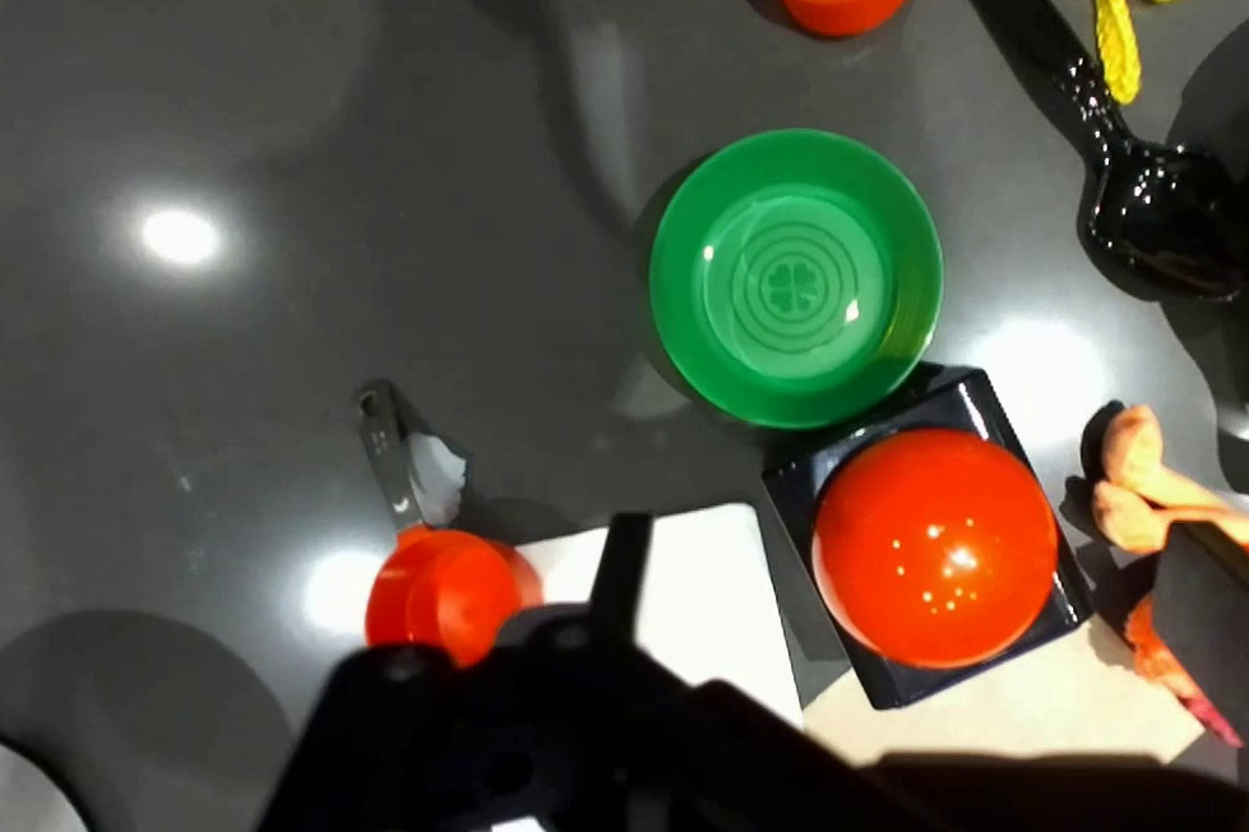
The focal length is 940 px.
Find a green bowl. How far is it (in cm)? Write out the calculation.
Pixel: (795, 278)
Edge pixels: (794, 129), (794, 429)
Size in the image = 429 - 129 = 300 px
Actual size ≈ 12.3 cm
Distance = focal length × actual size / size in the image = 940 × 12.3 / 300 = 38.5 cm
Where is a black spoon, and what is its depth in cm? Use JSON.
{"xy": [1153, 208], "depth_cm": 39.5}
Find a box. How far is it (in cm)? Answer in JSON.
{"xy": [897, 683], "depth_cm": 36.9}
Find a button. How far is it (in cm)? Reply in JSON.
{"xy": [935, 546], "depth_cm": 32.6}
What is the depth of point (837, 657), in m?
0.449
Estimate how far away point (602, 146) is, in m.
0.424
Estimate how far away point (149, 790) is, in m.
0.473
